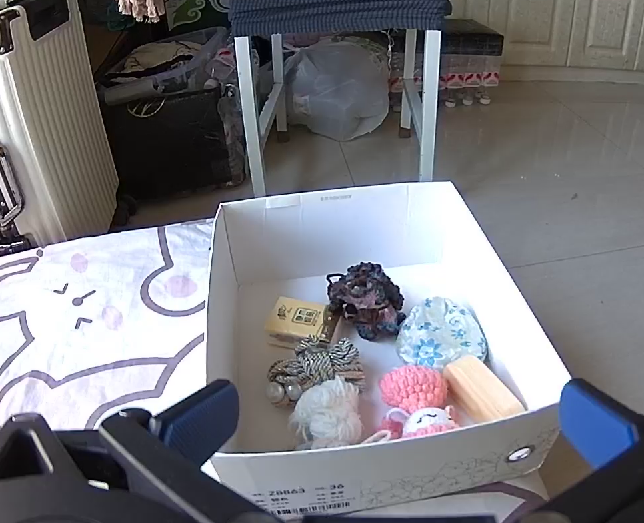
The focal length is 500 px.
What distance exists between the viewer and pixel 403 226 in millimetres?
571

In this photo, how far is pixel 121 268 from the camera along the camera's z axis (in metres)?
0.642

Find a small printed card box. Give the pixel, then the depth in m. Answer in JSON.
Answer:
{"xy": [297, 320], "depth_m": 0.510}

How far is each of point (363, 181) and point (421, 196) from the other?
57.1 centimetres

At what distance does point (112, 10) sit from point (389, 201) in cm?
116.9

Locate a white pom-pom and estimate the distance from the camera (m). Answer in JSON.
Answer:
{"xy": [327, 412], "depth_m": 0.402}

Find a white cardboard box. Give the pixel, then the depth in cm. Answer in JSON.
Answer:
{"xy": [367, 472], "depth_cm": 31.8}

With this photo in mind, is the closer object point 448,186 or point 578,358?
point 448,186

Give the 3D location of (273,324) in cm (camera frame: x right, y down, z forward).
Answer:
(-5.0, 6.5, 50.7)

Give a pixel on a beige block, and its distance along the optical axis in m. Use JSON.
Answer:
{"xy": [483, 392], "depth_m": 0.404}

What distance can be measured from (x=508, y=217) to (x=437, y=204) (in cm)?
47.2

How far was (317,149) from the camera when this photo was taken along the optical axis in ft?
4.096

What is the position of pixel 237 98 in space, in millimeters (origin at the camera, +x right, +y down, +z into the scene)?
(-190, -345, 1019)

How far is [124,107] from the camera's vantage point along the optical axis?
3.189 feet

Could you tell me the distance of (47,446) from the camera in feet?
0.238

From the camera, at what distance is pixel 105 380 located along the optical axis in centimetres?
49.6

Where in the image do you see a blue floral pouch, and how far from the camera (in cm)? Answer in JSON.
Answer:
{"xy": [441, 339], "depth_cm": 46.9}

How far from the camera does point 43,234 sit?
0.721 meters

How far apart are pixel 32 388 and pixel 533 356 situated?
1.731 ft

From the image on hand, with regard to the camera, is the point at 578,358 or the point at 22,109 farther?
the point at 578,358

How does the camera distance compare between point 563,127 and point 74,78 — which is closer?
point 74,78

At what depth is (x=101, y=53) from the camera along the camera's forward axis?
1169 mm

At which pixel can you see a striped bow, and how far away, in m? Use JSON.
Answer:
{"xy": [320, 366], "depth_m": 0.451}
